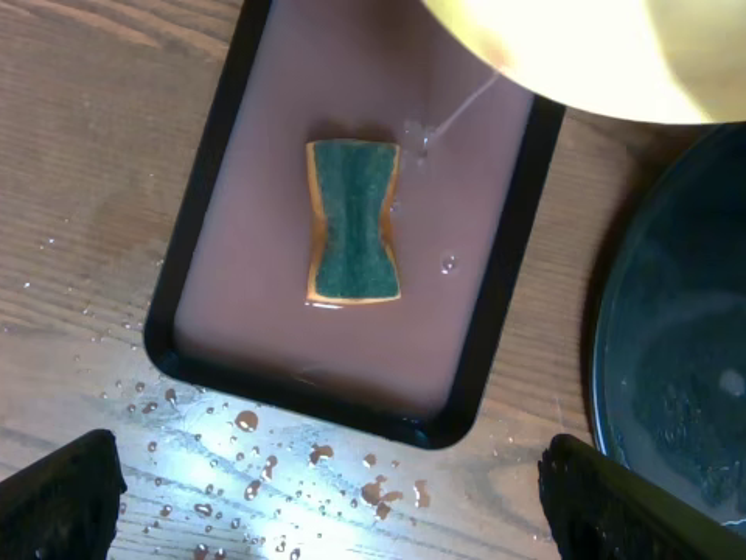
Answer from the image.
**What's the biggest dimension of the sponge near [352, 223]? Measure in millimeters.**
92mm

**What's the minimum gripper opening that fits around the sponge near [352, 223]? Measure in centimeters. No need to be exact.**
4cm

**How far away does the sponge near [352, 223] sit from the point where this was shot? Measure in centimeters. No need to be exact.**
28cm

